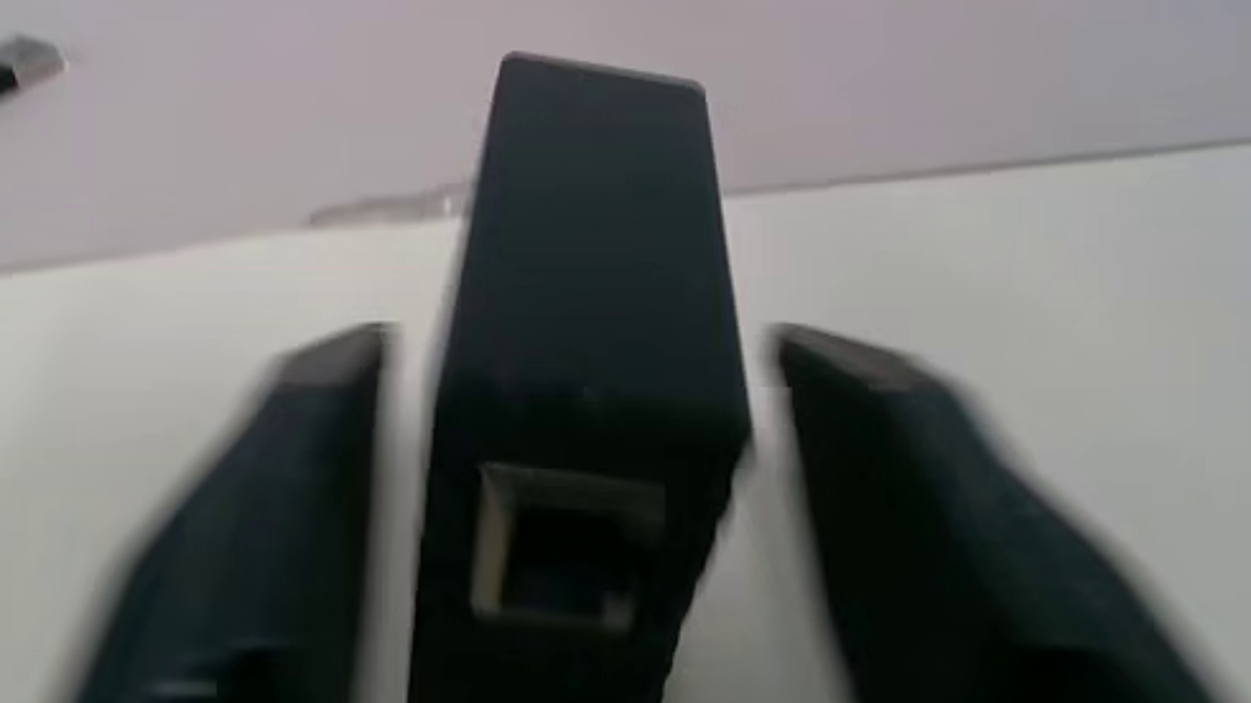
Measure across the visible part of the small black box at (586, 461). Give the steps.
True size ≈ 2.1 cm
Opposite edges: (432, 438), (729, 484)
Size in pixels = √((729 - 432)² + (484 - 438)²) = 301 px
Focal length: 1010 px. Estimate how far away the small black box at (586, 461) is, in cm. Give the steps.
Distance = focal length · true size / size in pixels = 1010 · 2.1 / 301 = 7.0 cm
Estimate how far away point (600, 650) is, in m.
0.074
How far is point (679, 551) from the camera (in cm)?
7.2
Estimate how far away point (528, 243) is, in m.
0.081
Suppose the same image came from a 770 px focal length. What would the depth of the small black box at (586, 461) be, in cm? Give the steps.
Distance = focal length · true size / size in pixels = 770 · 2.1 / 301 = 5.4 cm
